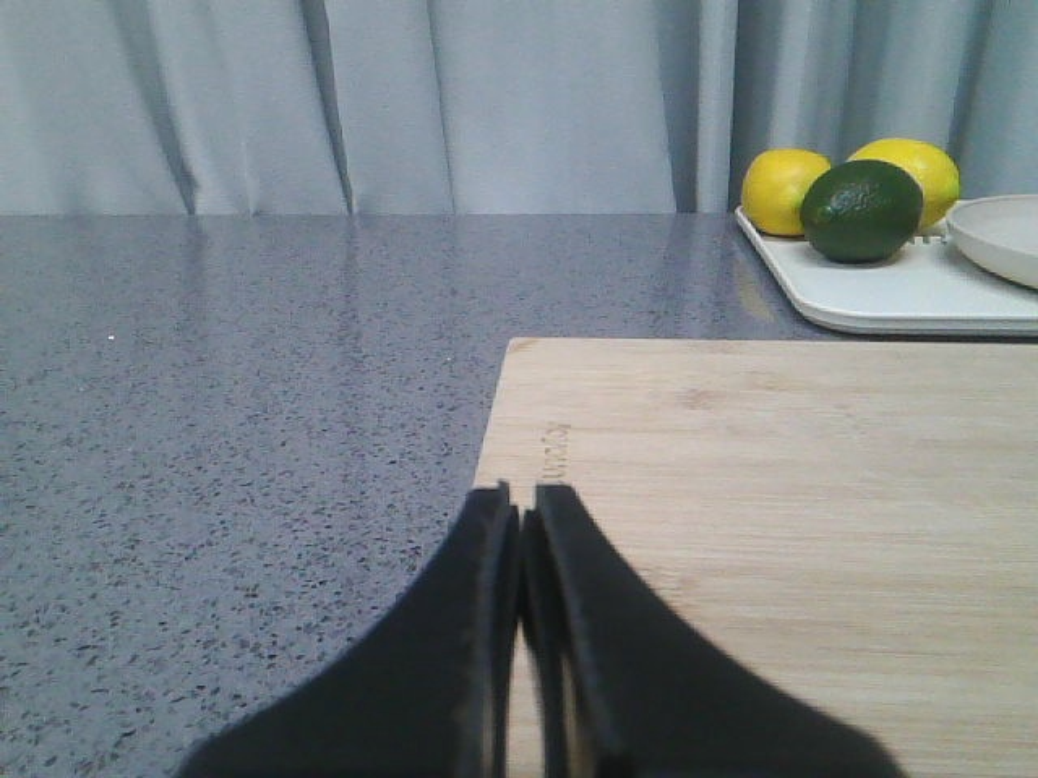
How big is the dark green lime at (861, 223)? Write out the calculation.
Real size ≈ 6.4 cm
Edge pixels: (861, 161), (861, 261)
Apparent size = 261 - 161 = 100 px
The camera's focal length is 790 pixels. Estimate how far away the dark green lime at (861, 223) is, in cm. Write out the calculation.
Distance from the camera = focal length × real size / apparent size = 790 × 6.4 / 100 = 50.6 cm
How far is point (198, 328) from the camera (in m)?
0.449
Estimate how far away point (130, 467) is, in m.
0.309
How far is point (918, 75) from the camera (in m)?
0.641
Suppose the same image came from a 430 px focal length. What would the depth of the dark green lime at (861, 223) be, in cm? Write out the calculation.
Distance from the camera = focal length × real size / apparent size = 430 × 6.4 / 100 = 27.5 cm
